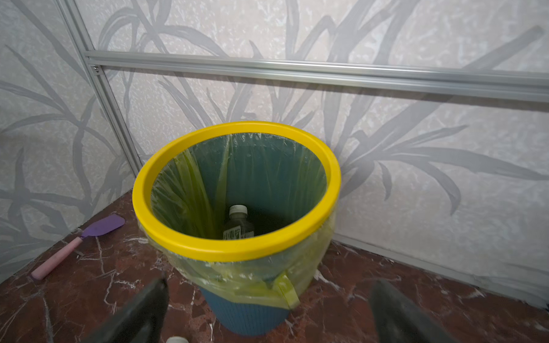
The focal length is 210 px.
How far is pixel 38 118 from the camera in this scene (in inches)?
20.18

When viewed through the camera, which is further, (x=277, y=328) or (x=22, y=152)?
(x=22, y=152)

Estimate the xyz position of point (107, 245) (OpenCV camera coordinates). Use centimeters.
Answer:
(-44.7, 18.6, 53.3)

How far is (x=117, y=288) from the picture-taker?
0.448 metres

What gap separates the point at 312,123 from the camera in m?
0.460

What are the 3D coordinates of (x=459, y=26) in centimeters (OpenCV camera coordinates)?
(26.4, -19.5, 30.6)

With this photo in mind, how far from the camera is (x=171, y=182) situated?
0.315 metres

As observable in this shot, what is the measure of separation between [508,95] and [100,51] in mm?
847

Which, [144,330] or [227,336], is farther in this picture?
[227,336]

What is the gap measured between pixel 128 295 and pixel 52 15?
0.675m

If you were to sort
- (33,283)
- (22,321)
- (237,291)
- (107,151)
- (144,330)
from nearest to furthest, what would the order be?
(144,330), (237,291), (22,321), (33,283), (107,151)

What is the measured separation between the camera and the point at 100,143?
25.86 inches

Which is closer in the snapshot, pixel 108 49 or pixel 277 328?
pixel 277 328

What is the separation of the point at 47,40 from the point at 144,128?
28.7 cm

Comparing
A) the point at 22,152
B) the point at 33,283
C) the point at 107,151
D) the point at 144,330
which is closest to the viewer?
the point at 144,330

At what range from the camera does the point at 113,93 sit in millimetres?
632

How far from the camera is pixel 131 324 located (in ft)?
0.222

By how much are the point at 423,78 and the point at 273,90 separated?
0.266m

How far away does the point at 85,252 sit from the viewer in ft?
1.689

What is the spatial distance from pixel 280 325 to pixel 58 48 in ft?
2.740

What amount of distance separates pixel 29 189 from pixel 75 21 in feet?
1.434

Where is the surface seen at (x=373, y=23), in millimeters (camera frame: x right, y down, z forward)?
(159, -223, 337)

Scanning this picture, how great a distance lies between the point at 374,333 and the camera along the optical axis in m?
0.394
